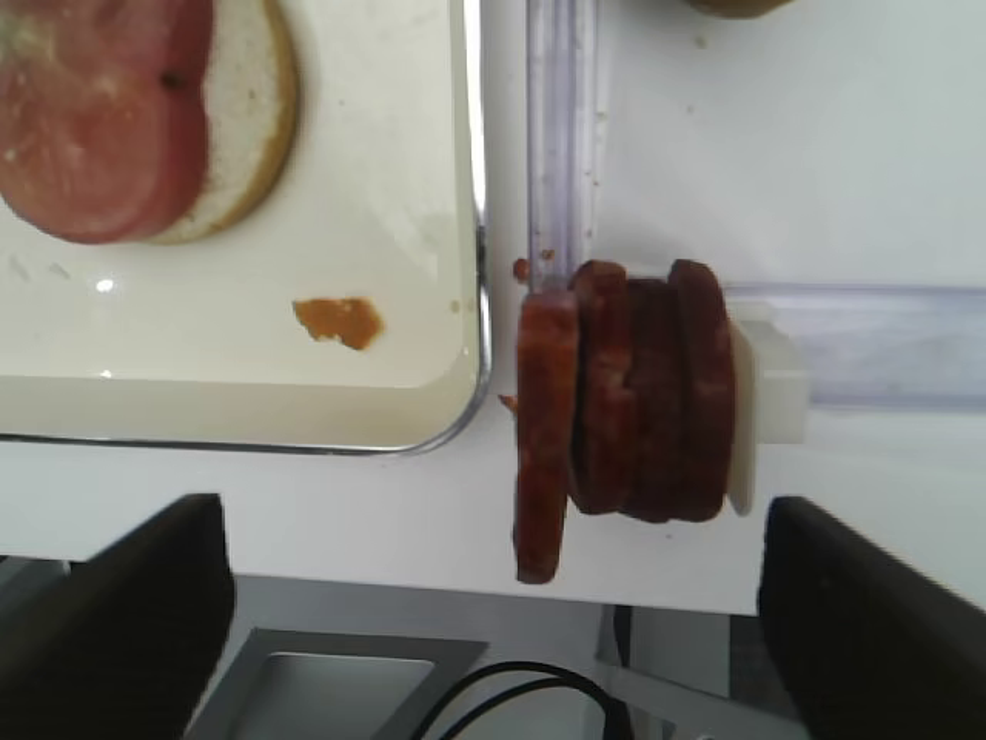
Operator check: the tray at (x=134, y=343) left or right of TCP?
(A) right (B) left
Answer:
B
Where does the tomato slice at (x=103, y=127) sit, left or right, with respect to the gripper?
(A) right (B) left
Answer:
B
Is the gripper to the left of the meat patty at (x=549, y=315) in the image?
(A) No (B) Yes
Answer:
B
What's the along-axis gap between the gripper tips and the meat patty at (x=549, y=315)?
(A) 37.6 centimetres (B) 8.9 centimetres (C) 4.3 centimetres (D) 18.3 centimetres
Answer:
C
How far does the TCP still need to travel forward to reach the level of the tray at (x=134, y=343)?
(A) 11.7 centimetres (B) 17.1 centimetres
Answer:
A
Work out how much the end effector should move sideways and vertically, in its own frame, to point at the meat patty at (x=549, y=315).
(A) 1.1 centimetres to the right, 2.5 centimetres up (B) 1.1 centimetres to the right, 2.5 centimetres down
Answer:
A
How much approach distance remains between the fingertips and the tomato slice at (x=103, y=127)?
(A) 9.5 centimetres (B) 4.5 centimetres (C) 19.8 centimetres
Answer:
A
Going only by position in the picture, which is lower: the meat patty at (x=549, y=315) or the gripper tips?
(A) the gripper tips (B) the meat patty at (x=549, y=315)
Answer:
A
